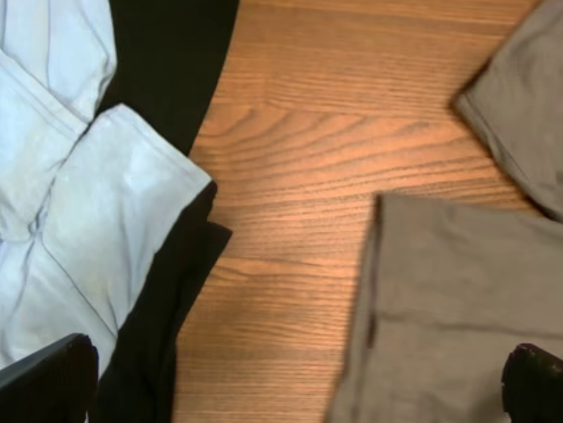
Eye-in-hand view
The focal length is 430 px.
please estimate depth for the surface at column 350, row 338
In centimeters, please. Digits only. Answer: 34.7
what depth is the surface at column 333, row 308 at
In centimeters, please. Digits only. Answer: 34.8
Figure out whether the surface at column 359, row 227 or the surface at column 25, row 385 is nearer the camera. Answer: surface at column 25, row 385
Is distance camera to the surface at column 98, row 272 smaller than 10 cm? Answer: Nope.
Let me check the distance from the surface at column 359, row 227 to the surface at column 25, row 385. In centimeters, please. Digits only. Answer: 29.8
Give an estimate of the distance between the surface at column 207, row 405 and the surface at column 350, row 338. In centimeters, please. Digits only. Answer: 12.3
